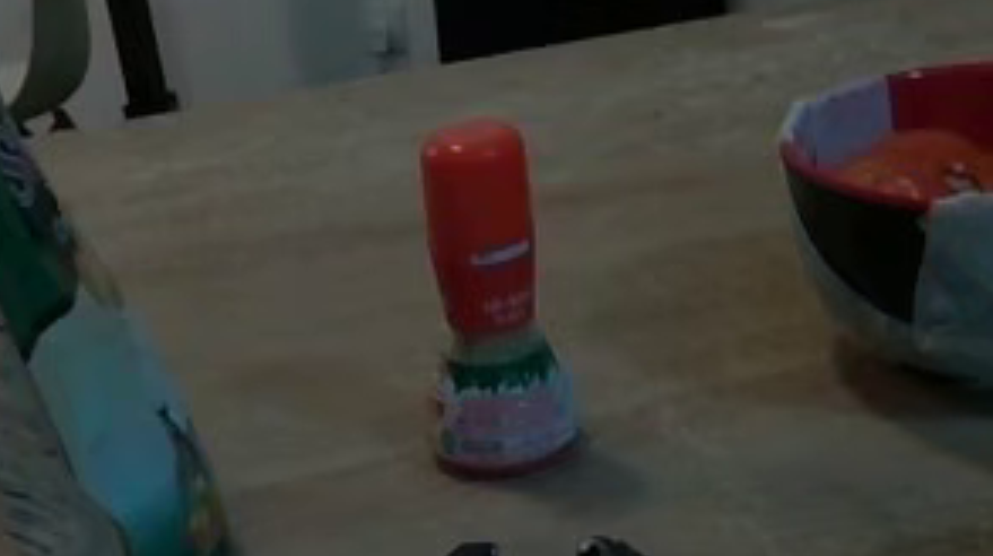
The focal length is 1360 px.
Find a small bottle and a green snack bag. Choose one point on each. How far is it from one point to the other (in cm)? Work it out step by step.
Small bottle: at (499, 401), depth: about 35.5 cm
Green snack bag: at (79, 425), depth: about 27.0 cm
Offset across the image: about 8.8 cm
Depth offset = 35.5 - 27.0 = 8.5 cm
Total distance = sqrt(offset across the image^2 + depth offset^2) = sqrt(8.8^2 + 8.5^2) = 12.2 cm
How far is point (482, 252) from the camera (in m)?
0.338
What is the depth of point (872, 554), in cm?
31.5
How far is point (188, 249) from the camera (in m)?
0.549
